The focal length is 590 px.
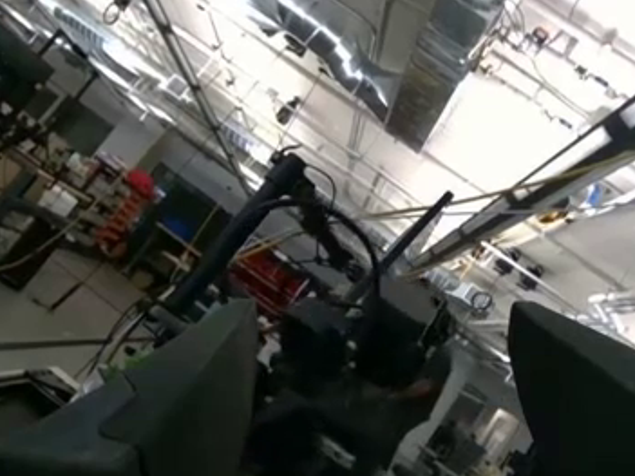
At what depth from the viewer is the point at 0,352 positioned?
271.2 centimetres

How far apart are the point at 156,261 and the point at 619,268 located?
3.28m

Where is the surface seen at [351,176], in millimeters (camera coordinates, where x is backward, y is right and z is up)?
(-4762, 283, 503)

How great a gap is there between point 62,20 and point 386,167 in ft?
8.79

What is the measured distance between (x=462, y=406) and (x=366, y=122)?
215.2cm

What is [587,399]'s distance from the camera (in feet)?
0.26

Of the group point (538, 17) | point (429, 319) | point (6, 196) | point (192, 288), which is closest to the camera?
point (429, 319)

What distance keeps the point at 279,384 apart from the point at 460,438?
143.03 inches

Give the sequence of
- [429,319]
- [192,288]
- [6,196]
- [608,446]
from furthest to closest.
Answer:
[6,196], [192,288], [429,319], [608,446]

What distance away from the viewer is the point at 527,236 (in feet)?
14.06

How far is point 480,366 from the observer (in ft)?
12.85

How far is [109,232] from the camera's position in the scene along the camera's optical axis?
4328mm

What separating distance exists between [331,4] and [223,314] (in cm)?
325.4

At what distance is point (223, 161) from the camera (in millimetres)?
4469

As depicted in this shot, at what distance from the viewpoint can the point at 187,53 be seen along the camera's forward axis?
14.584ft

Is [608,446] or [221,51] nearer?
[608,446]

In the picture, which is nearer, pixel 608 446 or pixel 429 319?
pixel 608 446

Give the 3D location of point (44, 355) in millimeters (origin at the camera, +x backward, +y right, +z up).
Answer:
(-2976, -1367, -587)

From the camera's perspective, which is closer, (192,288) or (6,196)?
(192,288)

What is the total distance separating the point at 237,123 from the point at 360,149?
97.9cm

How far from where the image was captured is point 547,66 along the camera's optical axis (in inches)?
106.55

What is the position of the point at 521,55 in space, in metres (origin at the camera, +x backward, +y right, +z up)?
(-2.744, 0.977, 0.874)

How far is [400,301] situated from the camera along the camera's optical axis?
1.606ft
